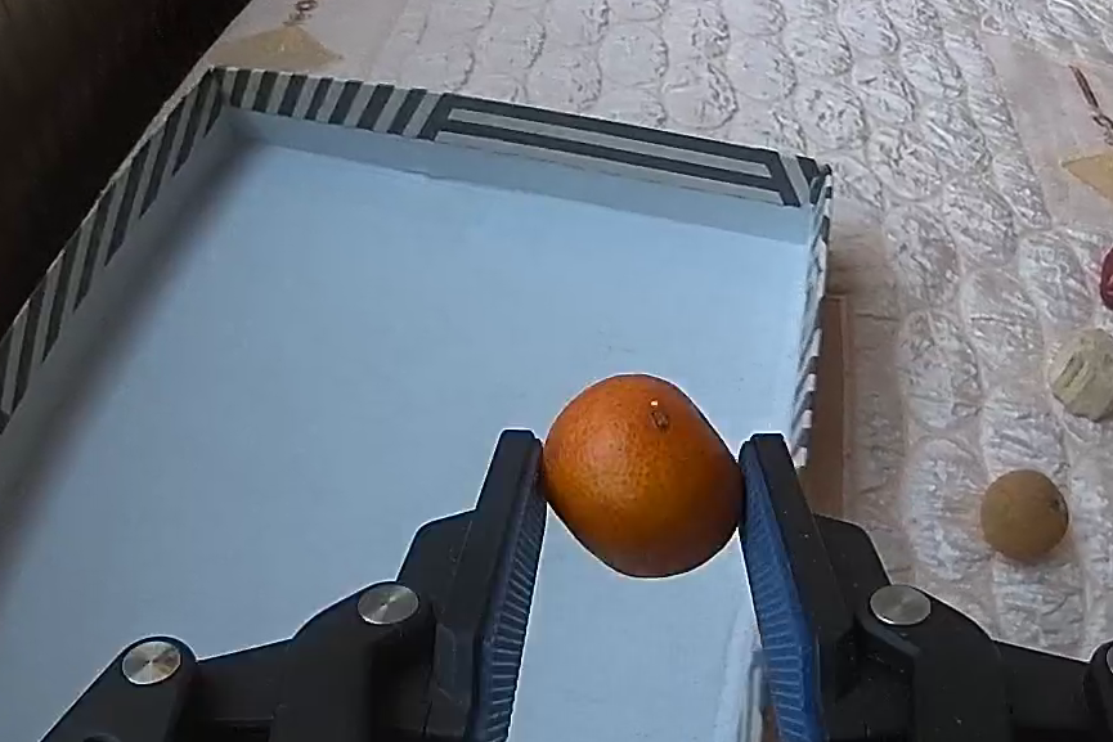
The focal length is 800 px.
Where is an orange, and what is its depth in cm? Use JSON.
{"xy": [643, 477], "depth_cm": 10.5}
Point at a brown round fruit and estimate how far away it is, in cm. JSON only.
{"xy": [1022, 507], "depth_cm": 18.5}
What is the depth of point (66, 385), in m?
0.204
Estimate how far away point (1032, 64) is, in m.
0.349
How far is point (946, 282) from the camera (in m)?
0.257
